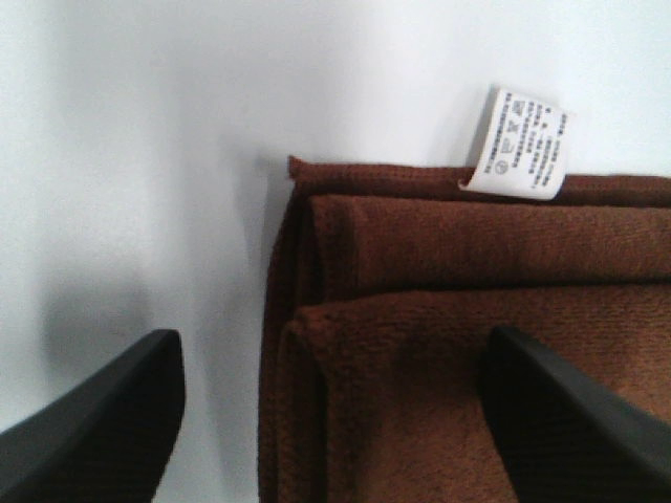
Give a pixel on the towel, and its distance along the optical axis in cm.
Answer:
x=462, y=346, 11.9 cm
